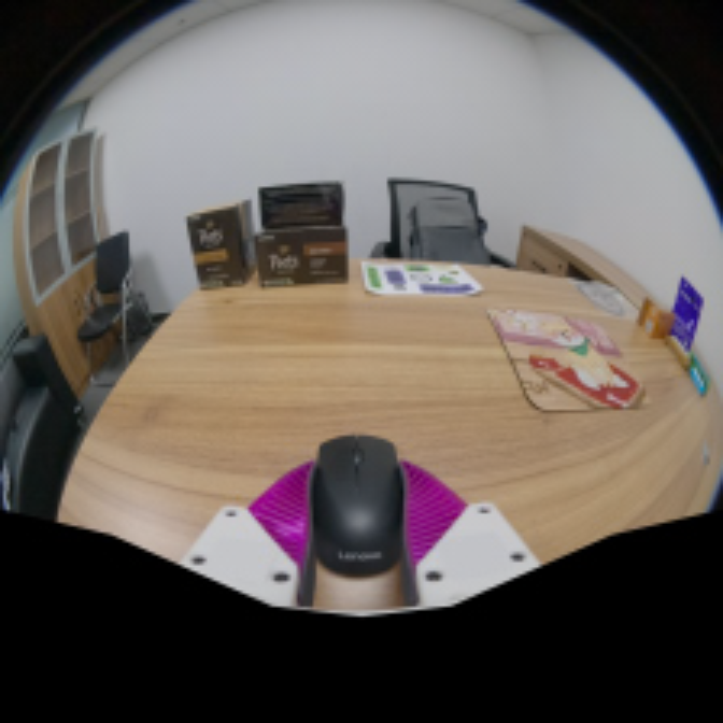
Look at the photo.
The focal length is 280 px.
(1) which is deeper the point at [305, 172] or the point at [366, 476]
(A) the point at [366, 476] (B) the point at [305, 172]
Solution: B
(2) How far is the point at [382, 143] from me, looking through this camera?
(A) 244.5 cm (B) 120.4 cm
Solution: B
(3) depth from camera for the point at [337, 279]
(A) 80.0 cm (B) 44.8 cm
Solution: B
